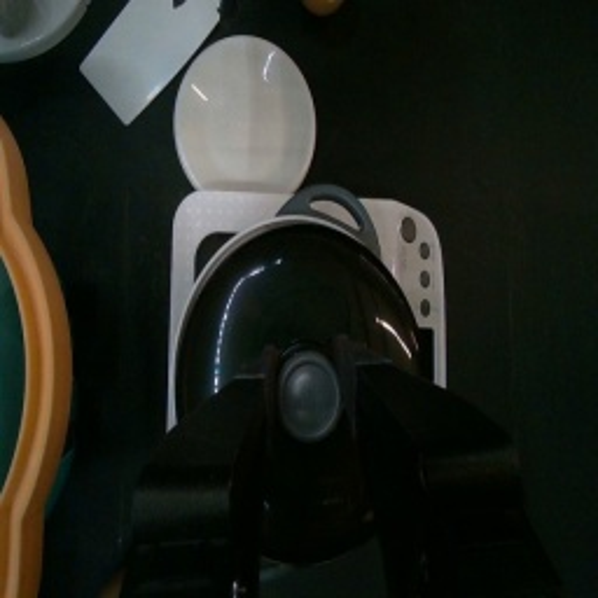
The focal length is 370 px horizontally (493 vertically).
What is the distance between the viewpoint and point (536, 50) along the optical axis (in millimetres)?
292

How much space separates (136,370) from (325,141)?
0.592 feet

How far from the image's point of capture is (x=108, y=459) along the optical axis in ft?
0.803

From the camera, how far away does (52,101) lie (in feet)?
0.821

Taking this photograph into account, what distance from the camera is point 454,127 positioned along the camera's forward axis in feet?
0.925

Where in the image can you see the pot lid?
(300, 353)

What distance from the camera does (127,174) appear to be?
0.832 feet

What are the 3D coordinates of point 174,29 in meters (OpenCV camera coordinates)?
(-0.091, -0.147, 0.261)

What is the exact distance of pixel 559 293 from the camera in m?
0.286

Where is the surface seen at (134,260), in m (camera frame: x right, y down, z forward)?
(-0.114, -0.021, 0.251)

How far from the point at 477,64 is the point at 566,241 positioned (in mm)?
127

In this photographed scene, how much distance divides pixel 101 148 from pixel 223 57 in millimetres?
98

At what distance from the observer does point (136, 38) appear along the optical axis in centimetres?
25.8

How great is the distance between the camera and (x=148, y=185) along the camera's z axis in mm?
254

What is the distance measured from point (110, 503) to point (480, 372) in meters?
0.272
